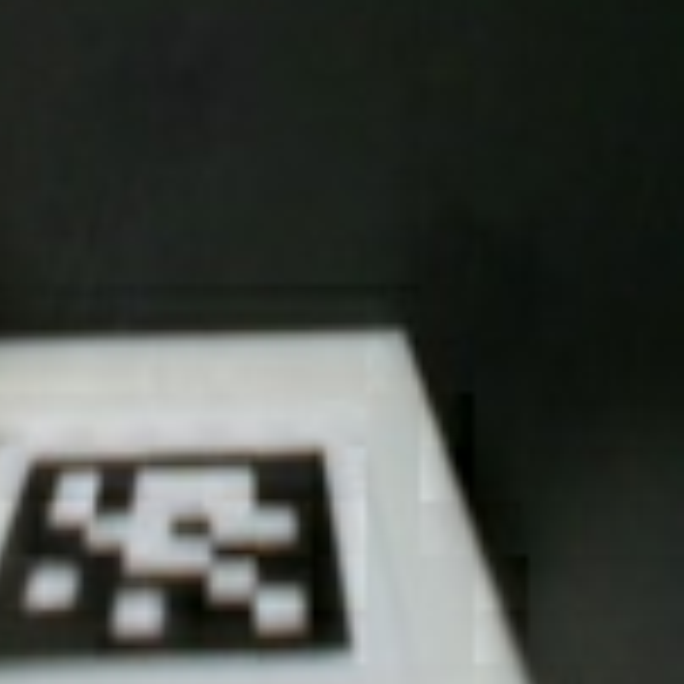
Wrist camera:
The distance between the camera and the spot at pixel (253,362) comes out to 8.7cm.
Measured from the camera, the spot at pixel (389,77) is 8.7cm away.
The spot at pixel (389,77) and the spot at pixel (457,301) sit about 1.2cm from each other.
